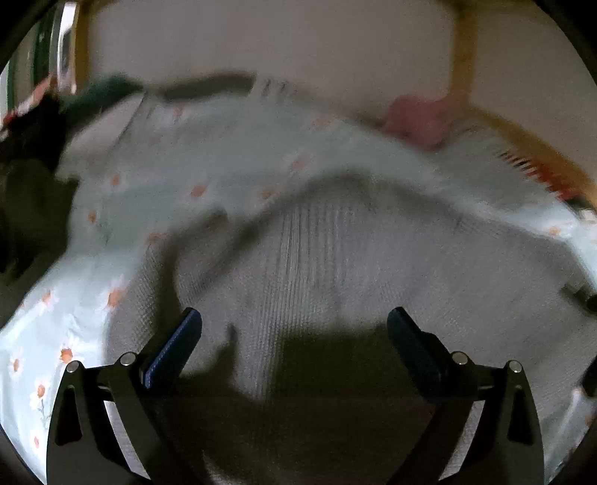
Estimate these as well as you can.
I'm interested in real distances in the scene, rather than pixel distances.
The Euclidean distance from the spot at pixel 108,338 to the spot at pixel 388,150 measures 55.0 cm.
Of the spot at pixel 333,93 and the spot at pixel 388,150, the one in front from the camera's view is the spot at pixel 388,150.
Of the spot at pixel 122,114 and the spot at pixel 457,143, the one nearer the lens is the spot at pixel 122,114.
